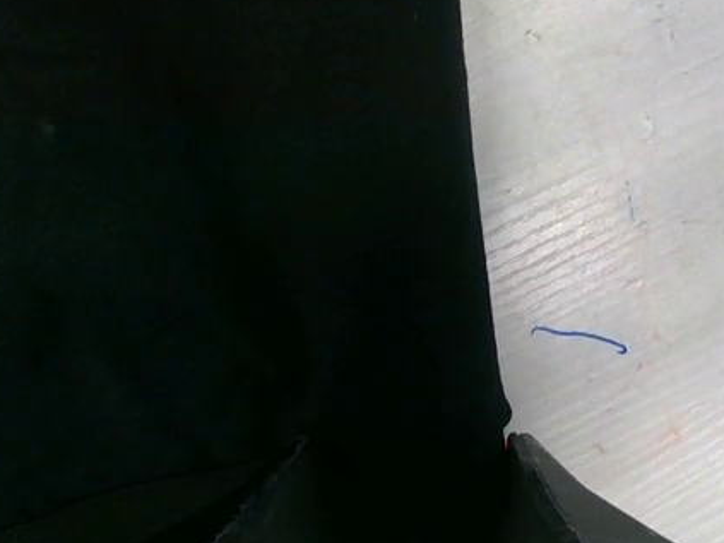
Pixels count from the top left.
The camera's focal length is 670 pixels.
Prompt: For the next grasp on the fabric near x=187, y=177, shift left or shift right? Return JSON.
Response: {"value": "left"}

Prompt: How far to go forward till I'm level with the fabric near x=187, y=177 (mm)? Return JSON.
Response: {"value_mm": 31}

